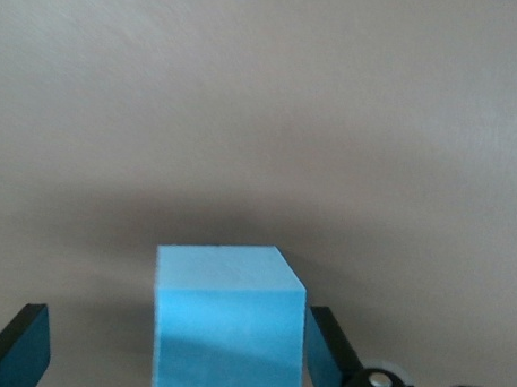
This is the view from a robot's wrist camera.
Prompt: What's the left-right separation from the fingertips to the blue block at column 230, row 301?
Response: Looks like 19 mm right.

